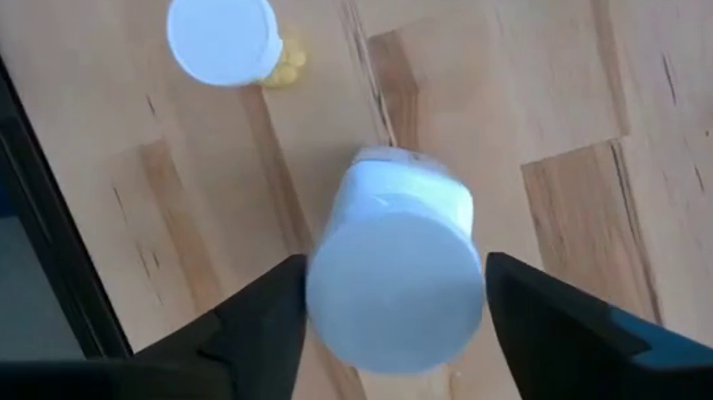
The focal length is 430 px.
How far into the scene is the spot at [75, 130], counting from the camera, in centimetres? It's 17 centimetres away.
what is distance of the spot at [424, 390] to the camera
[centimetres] 19 centimetres.
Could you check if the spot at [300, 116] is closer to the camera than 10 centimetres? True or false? false
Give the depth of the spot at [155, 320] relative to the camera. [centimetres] Close to 19 centimetres.
